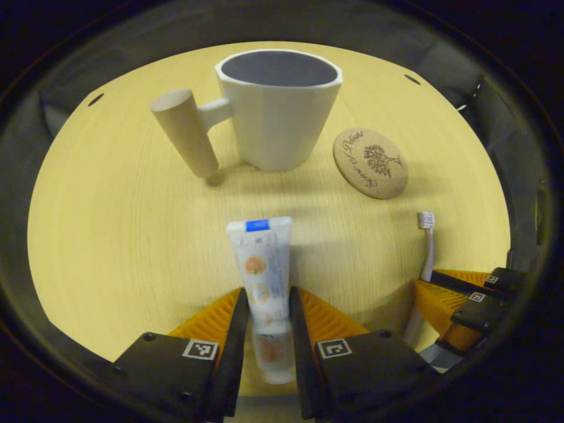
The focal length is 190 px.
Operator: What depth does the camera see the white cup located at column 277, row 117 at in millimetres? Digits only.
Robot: 106
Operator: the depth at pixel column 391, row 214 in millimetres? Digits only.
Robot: 179
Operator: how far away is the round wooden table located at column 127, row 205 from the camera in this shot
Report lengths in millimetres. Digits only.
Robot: 159
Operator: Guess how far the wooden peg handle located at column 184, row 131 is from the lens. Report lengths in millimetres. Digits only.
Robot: 89
